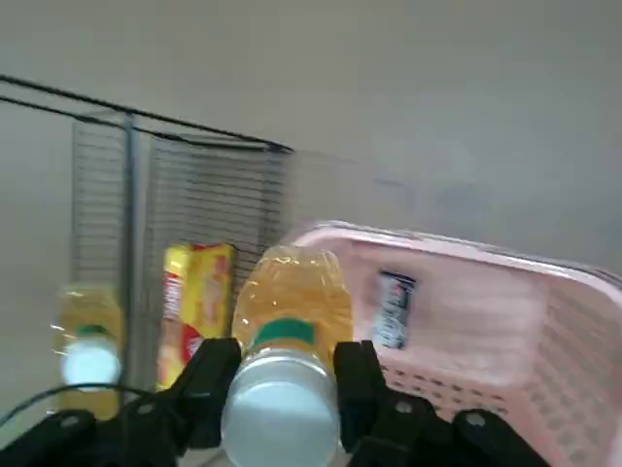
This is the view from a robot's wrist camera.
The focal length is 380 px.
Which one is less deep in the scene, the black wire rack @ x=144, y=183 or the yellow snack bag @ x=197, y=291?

the yellow snack bag

